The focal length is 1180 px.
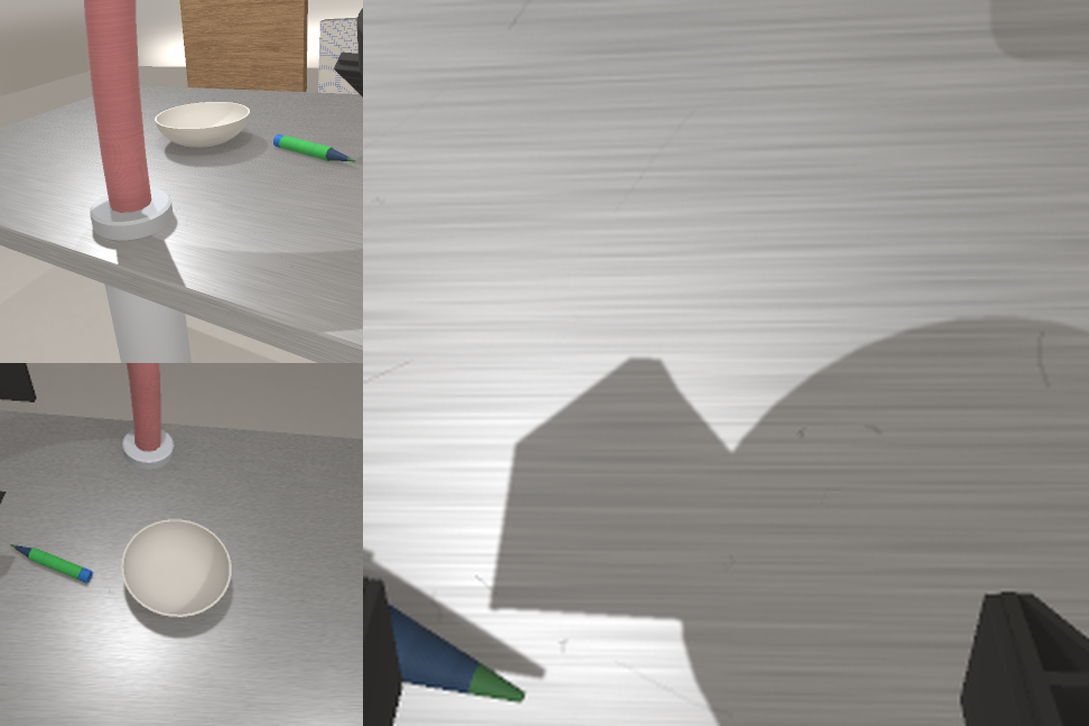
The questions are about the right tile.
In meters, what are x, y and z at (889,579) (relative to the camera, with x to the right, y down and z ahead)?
(0.029, 0.038, 0.210)

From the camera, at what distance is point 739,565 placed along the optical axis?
211 millimetres

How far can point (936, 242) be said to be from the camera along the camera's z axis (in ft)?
0.68

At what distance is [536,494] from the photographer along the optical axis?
212 mm

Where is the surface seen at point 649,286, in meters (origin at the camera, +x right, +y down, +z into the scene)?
(-0.014, -0.014, 0.210)

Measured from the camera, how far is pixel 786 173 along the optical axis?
0.21 m

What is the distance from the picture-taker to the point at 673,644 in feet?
0.69

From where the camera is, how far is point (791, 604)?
21.1cm

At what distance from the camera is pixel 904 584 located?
0.21 meters

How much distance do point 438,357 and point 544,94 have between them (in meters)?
0.05

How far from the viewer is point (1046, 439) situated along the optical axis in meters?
0.21

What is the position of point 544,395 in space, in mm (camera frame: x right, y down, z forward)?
(-33, 6, 212)

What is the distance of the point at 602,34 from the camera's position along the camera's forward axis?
0.21 m
